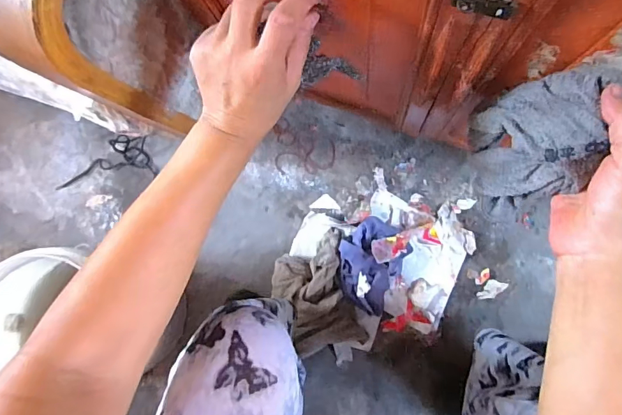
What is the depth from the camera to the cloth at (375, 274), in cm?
80.0
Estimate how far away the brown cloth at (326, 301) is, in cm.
78.2
